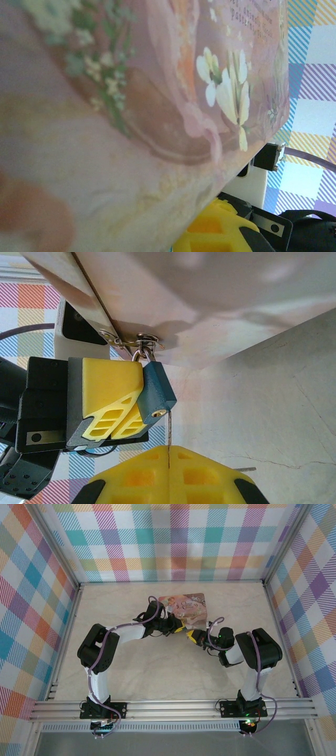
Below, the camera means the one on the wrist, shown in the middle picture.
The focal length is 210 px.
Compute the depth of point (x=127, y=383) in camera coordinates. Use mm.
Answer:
about 106 millimeters
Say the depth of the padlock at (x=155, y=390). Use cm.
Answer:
about 9.8 centimeters
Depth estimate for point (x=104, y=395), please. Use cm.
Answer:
about 10.6 centimeters
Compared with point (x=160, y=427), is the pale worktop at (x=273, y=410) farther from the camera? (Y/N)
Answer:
N
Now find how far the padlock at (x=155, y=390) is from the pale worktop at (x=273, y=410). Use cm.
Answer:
about 10.7 centimeters
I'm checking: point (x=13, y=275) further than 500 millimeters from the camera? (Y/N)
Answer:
Y
